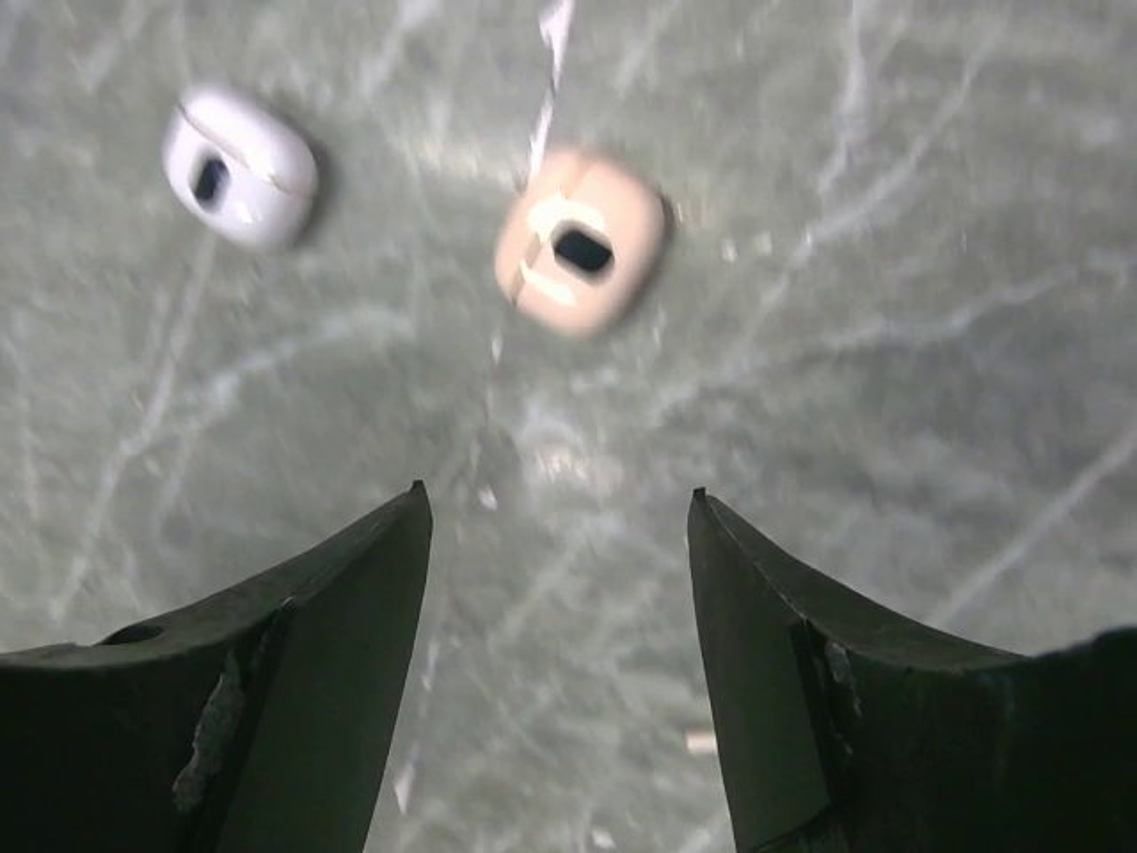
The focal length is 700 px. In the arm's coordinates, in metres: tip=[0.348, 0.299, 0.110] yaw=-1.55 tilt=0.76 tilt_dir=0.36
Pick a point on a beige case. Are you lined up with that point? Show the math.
Beige case: pixel (578, 265)
Spot straight below the gripper: (652, 433)
Offset right in the picture ≈ -0.018 m
Offset up in the picture ≈ 0.054 m
Picture right, in the arm's axes = (cos(yaw), sin(yaw)) = (cos(-1.55), sin(-1.55)) = (0.021, -1.000)
Picture up, in the arm's axes = (-sin(yaw), cos(yaw)) = (1.000, 0.021)
Move = offset right × picture right + offset up × picture up = -0.018 × (0.021, -1.000) + 0.054 × (1.000, 0.021) = (0.054, 0.019) m
Goal = tip + move = (0.348, 0.299) + (0.054, 0.019) = (0.402, 0.318) m
Distance to move = √(0.054² + 0.019²) = 0.057 m
Lined up (within 0.02 m)? 0.057 ≥ 0.02, so no
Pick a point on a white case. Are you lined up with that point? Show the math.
White case: pixel (240, 164)
Spot straight below the gripper: (652, 433)
Offset right in the picture ≈ -0.136 m
Offset up in the picture ≈ 0.090 m
Picture right, in the arm's axes = (cos(yaw), sin(yaw)) = (cos(-1.55), sin(-1.55)) = (0.021, -1.000)
Picture up, in the arm's axes = (-sin(yaw), cos(yaw)) = (1.000, 0.021)
Move = offset right × picture right + offset up × picture up = -0.136 × (0.021, -1.000) + 0.090 × (1.000, 0.021) = (0.087, 0.138) m
Goal = tip + move = (0.348, 0.299) + (0.087, 0.138) = (0.435, 0.437) m
Distance to move = √(0.087² + 0.138²) = 0.163 m
Lined up (within 0.02 m)? 0.163 ≥ 0.02, so no
